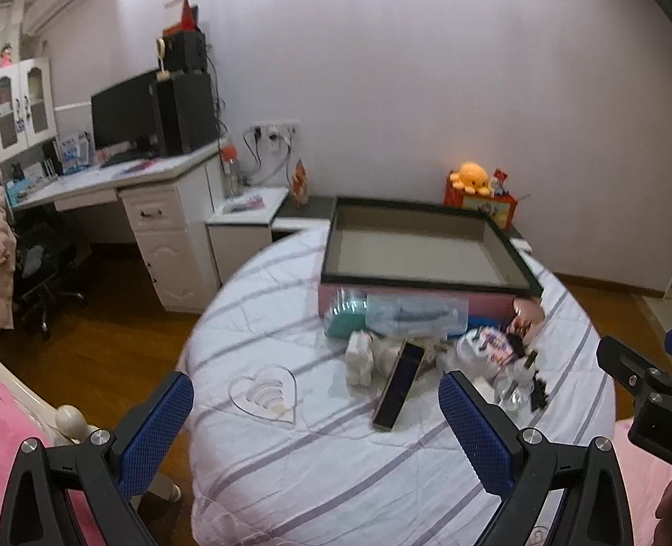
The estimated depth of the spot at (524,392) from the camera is 22.8 cm.
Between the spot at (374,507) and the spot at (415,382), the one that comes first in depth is the spot at (374,507).
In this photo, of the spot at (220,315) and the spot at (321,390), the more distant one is the spot at (220,315).
